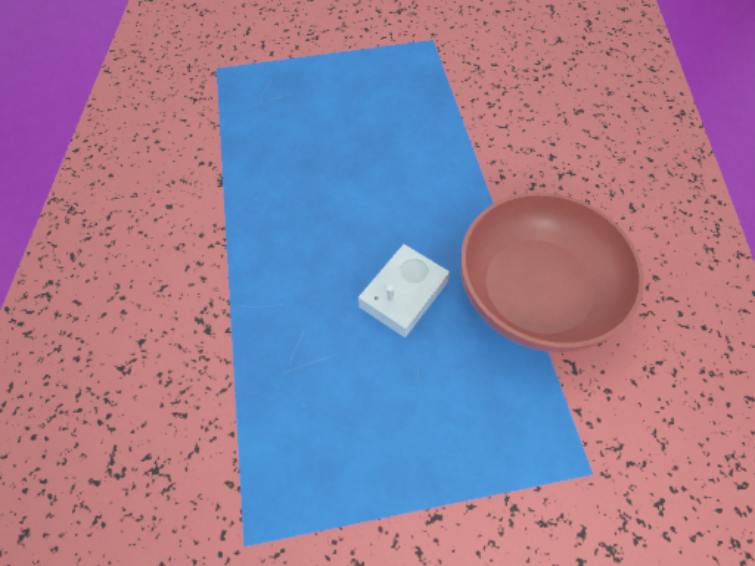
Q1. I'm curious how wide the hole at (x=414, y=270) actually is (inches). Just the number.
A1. 1.2

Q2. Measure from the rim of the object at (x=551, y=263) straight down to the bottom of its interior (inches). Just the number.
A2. 1.8

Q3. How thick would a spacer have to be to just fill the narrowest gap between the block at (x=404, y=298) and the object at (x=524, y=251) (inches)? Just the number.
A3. 0.5

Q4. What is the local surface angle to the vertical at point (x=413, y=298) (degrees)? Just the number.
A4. 90

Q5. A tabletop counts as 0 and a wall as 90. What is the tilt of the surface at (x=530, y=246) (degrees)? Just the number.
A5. 2

